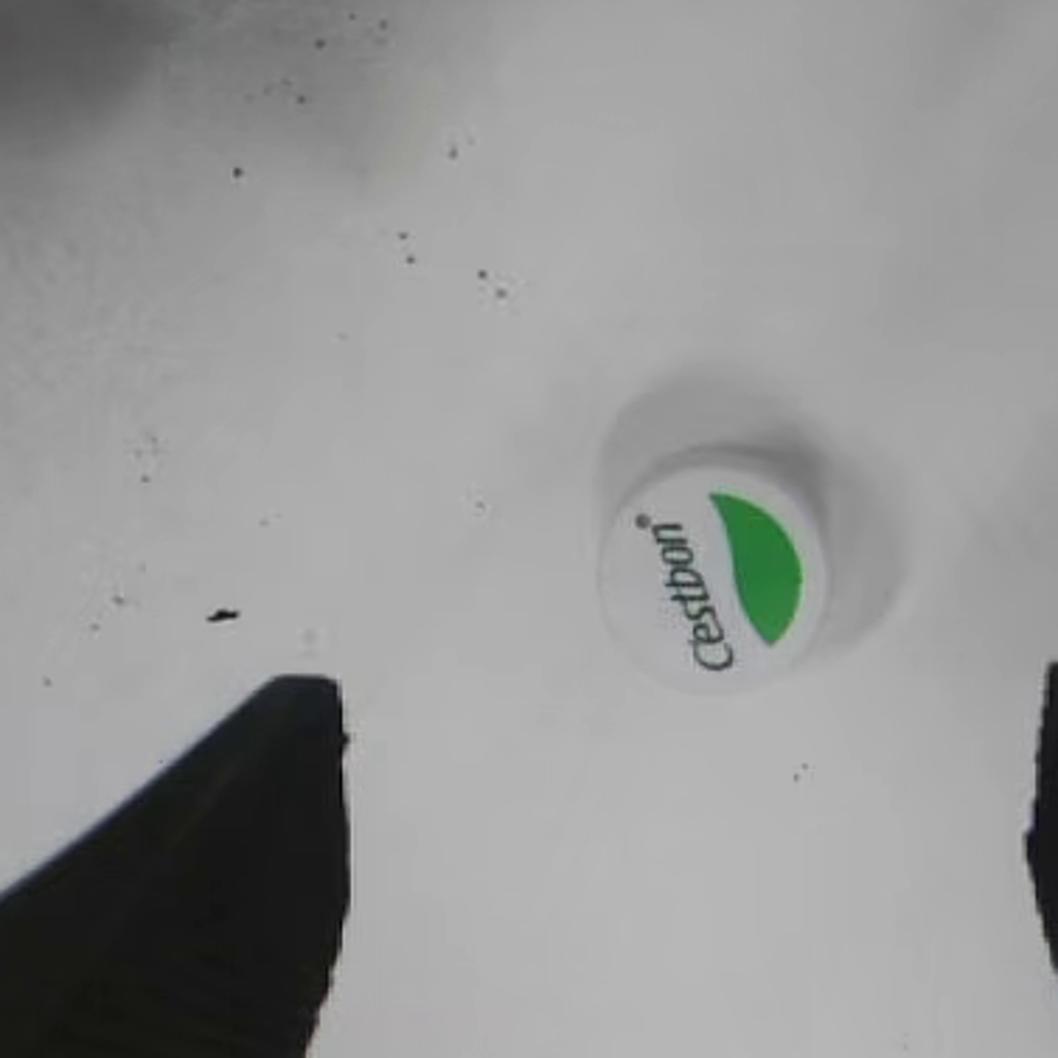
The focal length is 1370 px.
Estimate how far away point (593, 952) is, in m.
0.20
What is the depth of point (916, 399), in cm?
18.2
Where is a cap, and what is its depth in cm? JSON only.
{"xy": [717, 565], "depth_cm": 17.6}
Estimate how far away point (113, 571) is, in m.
0.19
